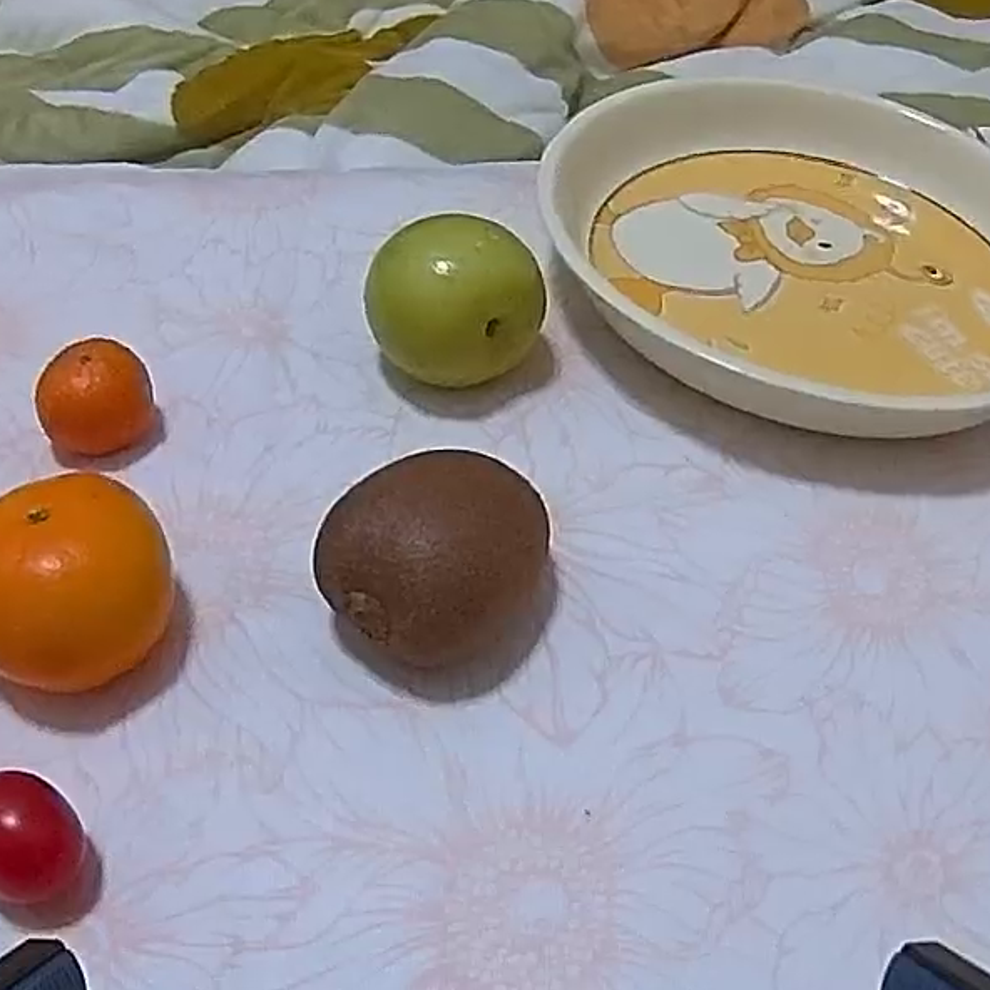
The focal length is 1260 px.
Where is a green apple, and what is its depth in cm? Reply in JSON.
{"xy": [459, 298], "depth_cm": 35.3}
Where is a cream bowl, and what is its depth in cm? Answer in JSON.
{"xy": [821, 260], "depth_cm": 42.3}
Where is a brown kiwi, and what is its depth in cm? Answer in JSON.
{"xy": [433, 569], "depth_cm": 29.8}
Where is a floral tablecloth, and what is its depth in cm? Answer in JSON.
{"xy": [624, 865], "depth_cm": 28.9}
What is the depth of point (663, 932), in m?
0.28
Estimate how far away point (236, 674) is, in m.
0.32
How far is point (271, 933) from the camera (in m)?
0.28
